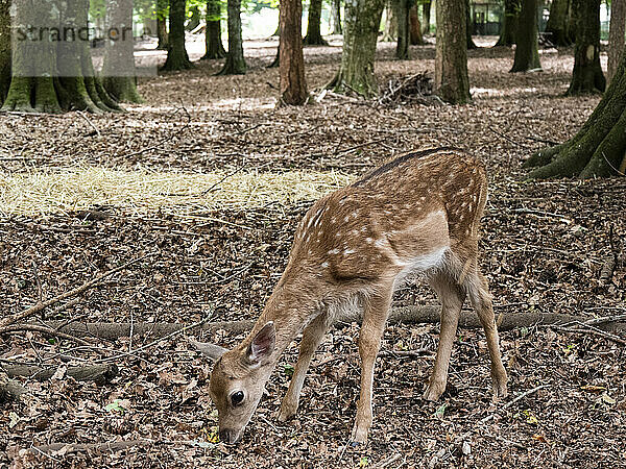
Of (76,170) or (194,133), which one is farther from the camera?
(194,133)

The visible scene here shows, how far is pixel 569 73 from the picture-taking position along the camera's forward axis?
22859 millimetres

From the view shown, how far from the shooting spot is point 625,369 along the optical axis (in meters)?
5.18

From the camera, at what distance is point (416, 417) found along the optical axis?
15.5ft

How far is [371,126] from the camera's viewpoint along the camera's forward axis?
41.6 ft

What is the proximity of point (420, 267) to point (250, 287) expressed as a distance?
2199 millimetres

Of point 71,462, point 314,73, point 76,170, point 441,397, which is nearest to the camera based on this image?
point 71,462

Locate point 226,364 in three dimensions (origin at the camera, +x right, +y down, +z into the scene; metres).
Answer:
(-0.44, 0.66, 4.21)

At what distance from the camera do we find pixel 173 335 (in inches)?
224

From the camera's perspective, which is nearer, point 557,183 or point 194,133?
point 557,183

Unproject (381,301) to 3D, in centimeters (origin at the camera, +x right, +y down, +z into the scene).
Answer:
(37, 37, 447)

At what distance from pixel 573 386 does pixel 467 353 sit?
0.77 metres

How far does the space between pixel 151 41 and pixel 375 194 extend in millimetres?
40584

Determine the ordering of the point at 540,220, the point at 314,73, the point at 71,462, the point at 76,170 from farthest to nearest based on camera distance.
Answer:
the point at 314,73
the point at 76,170
the point at 540,220
the point at 71,462

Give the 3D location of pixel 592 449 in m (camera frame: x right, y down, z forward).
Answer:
(1.46, 1.13, 4.32)

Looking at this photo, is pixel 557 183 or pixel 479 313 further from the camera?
pixel 557 183

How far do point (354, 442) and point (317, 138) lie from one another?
7683mm

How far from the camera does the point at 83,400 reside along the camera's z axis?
190 inches

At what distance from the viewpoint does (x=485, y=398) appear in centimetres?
496

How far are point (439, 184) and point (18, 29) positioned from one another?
11.0 metres

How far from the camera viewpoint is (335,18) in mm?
48062

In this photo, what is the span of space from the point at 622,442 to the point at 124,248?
4446 mm

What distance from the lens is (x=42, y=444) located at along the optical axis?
431 centimetres
